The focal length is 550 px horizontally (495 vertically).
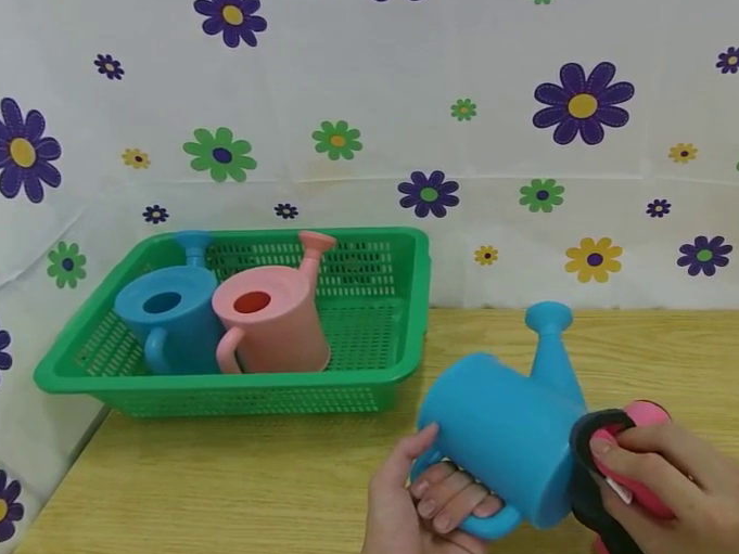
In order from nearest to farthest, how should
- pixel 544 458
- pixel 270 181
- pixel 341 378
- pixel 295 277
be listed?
pixel 544 458 → pixel 341 378 → pixel 295 277 → pixel 270 181

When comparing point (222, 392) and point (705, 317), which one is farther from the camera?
point (705, 317)

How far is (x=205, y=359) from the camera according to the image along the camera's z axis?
594mm

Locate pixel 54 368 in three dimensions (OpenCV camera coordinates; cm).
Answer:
(-27.7, 9.2, 55.3)

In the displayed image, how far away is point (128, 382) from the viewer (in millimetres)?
535

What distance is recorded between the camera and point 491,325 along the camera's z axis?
0.66 metres

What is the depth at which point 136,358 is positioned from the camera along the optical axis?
0.65 metres

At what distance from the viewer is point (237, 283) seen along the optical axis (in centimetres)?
59.4

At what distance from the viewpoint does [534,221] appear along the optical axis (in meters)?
0.65

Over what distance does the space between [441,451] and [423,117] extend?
1.217 ft

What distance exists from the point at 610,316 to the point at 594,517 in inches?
14.70

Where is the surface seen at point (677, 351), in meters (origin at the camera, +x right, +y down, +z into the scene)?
(0.351, 0.094, 0.584)

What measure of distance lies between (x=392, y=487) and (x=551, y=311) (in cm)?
21.2

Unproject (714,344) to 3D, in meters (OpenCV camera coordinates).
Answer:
(0.395, 0.086, 0.579)

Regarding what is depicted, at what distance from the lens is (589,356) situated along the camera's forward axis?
61.3 cm

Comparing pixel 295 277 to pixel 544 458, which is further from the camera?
pixel 295 277

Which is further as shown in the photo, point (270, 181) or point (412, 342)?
point (270, 181)

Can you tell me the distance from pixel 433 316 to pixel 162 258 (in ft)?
1.06

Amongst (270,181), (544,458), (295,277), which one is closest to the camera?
(544,458)

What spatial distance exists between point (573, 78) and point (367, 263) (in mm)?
334

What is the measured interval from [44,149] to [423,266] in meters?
0.38

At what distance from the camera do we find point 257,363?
580 mm

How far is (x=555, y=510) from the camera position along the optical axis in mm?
346
